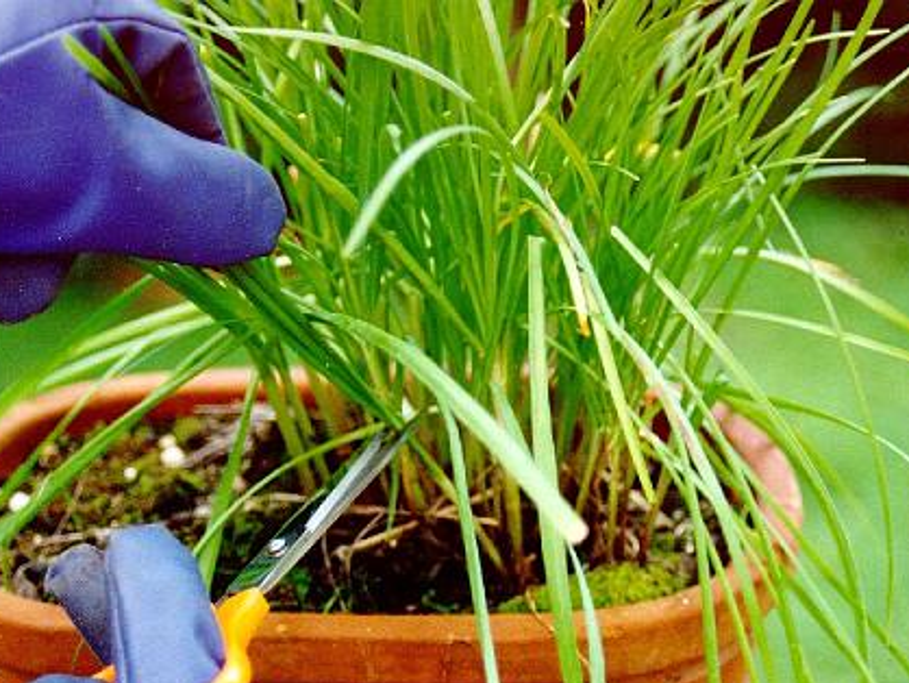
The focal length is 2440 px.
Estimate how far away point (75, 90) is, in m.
0.701
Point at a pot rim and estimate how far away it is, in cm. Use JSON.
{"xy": [335, 636], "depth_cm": 79.0}
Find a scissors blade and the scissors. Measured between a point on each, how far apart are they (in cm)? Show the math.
Scissors blade: pixel (318, 514), depth ≈ 76.6 cm
Scissors: pixel (233, 629), depth ≈ 70.2 cm
Difference in the image plane ≈ 4.0 cm
Depth difference = 76.6 − 70.2 = 6.4 cm
Total distance = √(difference in the image plane² + depth difference²) = √(4.0² + 6.4²) = 7.5 cm
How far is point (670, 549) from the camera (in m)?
0.896
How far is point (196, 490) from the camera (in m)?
0.943
